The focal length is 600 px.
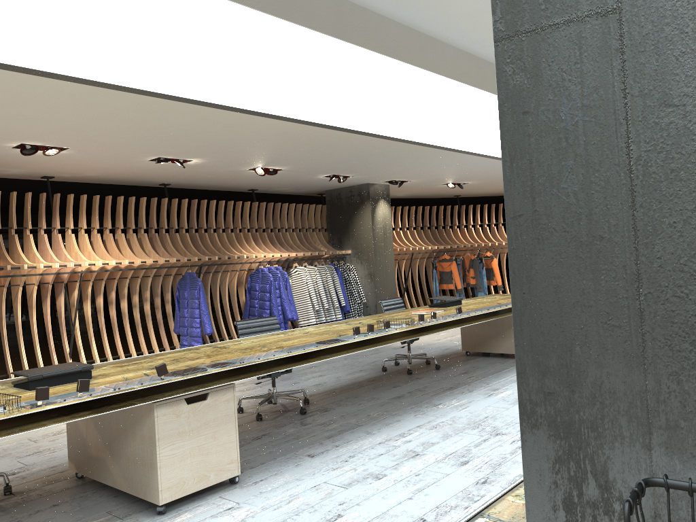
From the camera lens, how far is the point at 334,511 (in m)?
3.27

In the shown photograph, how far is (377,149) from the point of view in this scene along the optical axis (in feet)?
25.8

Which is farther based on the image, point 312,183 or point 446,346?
point 312,183

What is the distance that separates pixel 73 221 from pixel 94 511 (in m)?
12.7

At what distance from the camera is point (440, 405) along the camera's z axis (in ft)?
17.8

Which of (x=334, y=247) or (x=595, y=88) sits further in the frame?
(x=334, y=247)

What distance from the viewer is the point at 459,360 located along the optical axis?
25.1ft

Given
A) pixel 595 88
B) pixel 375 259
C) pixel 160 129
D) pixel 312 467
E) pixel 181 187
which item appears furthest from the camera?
pixel 375 259

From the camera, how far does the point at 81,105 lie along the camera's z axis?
4991 mm

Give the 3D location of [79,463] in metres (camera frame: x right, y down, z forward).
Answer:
(-1.78, 1.40, 3.98)

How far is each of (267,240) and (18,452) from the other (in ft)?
21.0

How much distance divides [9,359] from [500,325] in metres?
6.17

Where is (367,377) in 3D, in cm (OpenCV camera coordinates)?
(22, 146, 694)

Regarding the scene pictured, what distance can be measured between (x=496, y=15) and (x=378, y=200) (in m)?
10.4

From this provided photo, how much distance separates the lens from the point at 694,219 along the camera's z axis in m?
0.84

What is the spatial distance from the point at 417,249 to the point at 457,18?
370 inches

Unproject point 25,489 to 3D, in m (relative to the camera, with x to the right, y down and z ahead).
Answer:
(-2.11, 1.56, 3.94)

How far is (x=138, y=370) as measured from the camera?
12.5ft

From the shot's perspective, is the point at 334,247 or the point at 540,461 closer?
the point at 540,461

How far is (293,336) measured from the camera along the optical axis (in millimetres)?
5080

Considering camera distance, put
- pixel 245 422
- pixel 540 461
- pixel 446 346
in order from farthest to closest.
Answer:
pixel 446 346 → pixel 245 422 → pixel 540 461

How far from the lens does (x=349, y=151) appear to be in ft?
25.7

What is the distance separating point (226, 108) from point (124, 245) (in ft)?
16.4
